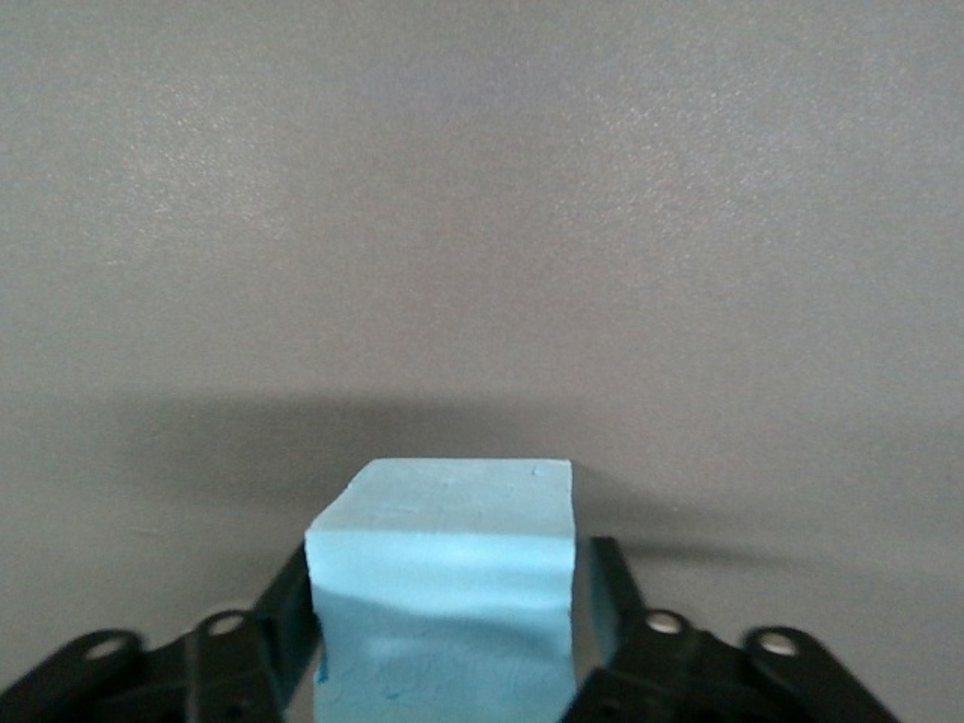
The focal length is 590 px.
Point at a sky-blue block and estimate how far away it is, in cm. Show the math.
Pixel: (443, 558)
Endpoints: (312, 591), (570, 591)
Size in the image = 570 - 312 = 258 px
Real size: about 5.5 cm
Depth = focal length * real size / size in the image = 590 * 5.5 / 258 = 12.6 cm
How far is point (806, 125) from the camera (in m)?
0.164
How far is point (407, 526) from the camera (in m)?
0.123
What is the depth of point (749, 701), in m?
0.097
